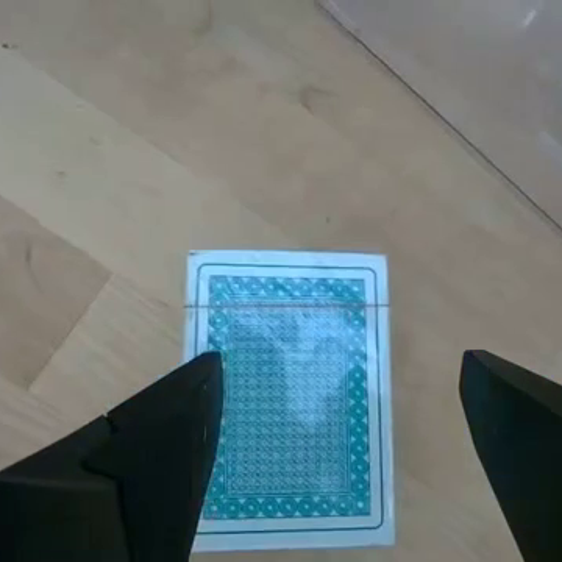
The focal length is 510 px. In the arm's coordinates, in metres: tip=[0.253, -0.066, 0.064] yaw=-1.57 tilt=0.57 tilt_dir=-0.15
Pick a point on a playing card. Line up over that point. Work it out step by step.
Playing card: pixel (286, 306)
Where the gripper would land: (304, 374)
Error right in the image ≈ -0.007 m
Error up in the image ≈ 0.024 m
Image right, in the arm's axes = (cos(yaw), sin(yaw)) = (cos(-1.57), sin(-1.57)) = (0.001, -1.000)
Image up, in the arm's axes = (-sin(yaw), cos(yaw)) = (1.000, 0.001)
Move = error right × image right + error up × image up = -0.007 × (0.001, -1.000) + 0.024 × (1.000, 0.001) = (0.024, 0.007) m
Goal = tip + move = (0.253, -0.066) + (0.024, 0.007) = (0.277, -0.059) m
Length of the move = √(0.024² + 0.007²) = 0.025 m
Lined up to begin with (within 0.02 m)? 0.025 ≥ 0.02, so no
